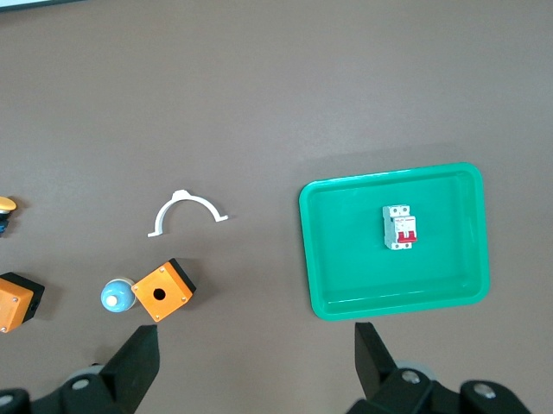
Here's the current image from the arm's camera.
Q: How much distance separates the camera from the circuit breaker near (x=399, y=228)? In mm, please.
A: 568 mm
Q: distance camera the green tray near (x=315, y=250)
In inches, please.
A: 24.5 in
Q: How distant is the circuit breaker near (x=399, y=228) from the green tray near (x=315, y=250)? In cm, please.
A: 15.4 cm
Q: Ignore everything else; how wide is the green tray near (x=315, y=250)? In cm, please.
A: 33.4 cm
